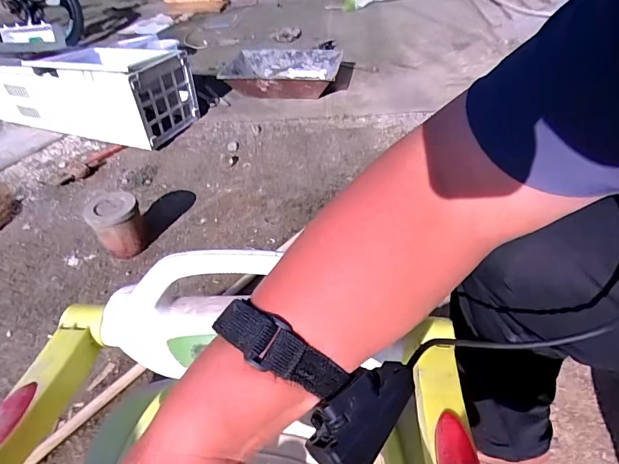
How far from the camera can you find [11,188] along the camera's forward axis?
1.328m

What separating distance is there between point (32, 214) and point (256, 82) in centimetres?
88.1

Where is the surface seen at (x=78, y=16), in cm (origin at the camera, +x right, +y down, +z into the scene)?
(-123.9, -115.8, 228.0)

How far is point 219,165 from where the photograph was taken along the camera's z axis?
1347mm

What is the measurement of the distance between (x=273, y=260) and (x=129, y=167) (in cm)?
122.4

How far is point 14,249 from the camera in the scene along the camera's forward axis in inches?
43.74

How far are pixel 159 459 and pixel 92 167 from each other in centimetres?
138.1

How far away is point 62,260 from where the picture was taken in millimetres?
1072

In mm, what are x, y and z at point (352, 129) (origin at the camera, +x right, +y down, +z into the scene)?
(151, -360, 1492)

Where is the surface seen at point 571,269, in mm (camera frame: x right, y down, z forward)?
(217, 31, 352)

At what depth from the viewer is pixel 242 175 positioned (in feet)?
4.324

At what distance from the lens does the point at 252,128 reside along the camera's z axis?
5.200 feet

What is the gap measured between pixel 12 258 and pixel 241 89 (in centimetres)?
97.5

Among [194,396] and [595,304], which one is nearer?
[194,396]

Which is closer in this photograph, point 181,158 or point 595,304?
point 595,304

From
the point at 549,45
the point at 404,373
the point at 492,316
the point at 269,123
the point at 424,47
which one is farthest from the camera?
the point at 424,47

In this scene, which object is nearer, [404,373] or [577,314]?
[404,373]

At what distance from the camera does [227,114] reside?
1.615 meters

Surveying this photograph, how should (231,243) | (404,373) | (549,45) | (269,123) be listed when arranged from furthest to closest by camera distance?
(269,123) → (231,243) → (404,373) → (549,45)

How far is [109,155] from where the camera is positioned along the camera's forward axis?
1445 millimetres

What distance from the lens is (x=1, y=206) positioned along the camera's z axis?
4.077ft

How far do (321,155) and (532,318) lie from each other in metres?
1.094

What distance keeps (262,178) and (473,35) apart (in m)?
1.382
